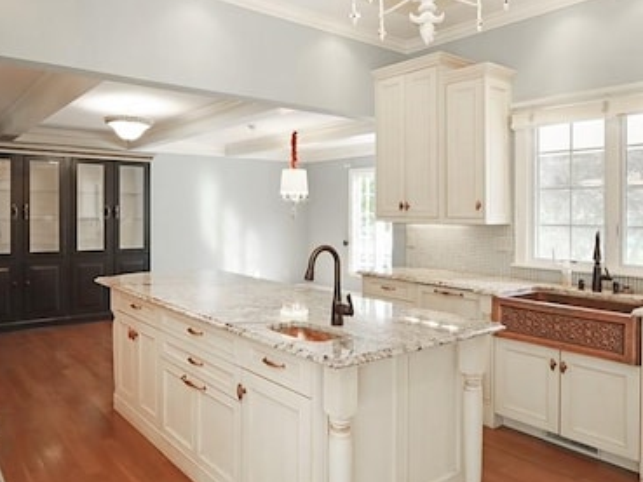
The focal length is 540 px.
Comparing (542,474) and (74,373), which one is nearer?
(542,474)

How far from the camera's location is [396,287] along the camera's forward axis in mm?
3956

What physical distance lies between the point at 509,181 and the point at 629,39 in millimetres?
1111

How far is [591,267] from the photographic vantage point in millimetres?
3547

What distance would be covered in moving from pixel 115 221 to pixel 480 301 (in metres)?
5.00

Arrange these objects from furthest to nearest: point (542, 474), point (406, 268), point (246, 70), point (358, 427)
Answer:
1. point (406, 268)
2. point (246, 70)
3. point (542, 474)
4. point (358, 427)

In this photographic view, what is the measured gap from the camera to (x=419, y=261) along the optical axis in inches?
177

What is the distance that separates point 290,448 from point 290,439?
35mm

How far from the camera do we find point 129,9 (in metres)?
2.92

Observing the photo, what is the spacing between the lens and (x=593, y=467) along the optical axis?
9.86 ft

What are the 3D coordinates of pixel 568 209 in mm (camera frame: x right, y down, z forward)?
(1648, -215, 3690)

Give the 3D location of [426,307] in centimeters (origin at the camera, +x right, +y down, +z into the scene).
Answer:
(71, 45, 377)

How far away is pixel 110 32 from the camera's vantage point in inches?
113

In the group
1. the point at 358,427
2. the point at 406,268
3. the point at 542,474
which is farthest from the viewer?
the point at 406,268

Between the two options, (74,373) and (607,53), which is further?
(74,373)

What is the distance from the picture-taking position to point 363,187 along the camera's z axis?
853 cm

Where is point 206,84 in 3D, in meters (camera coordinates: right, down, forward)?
(-0.71, -0.97, 3.25)

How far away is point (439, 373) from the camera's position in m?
2.39

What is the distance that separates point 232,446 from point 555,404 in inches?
74.4

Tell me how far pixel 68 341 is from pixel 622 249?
519 centimetres

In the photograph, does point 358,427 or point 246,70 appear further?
point 246,70

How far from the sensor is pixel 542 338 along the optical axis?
3186 millimetres

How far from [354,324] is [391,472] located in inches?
23.6
